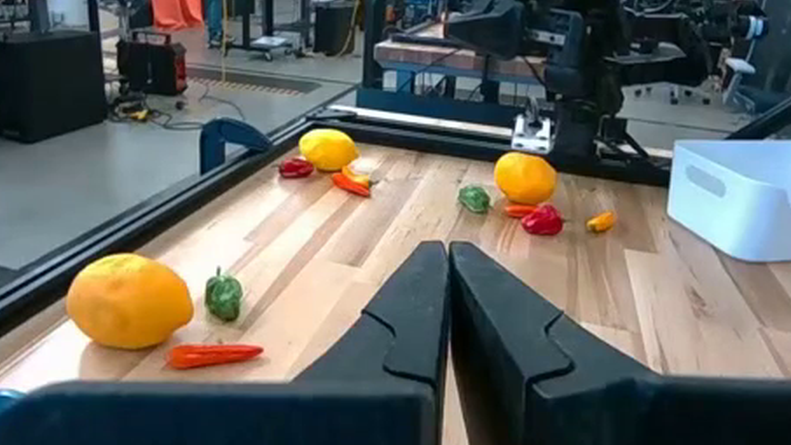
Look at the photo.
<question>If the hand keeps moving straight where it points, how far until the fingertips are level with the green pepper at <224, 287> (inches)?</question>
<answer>9.8 inches</answer>
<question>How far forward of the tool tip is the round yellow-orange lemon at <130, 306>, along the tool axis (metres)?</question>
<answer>0.194 metres</answer>
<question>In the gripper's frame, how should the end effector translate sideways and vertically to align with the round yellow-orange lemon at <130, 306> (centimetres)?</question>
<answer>left 17.4 centimetres and down 13.6 centimetres</answer>
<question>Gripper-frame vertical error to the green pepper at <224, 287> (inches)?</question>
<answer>down 6.1 inches</answer>
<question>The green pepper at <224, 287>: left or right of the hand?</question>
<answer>left</answer>
